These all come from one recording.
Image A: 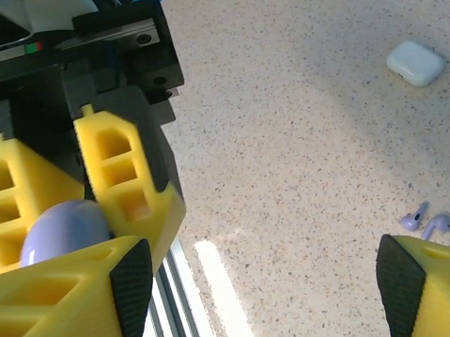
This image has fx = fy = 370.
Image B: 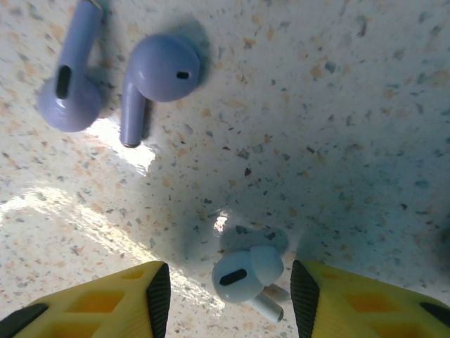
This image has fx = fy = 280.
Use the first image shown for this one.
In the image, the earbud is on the right.
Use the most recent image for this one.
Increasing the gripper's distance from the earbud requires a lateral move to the right.
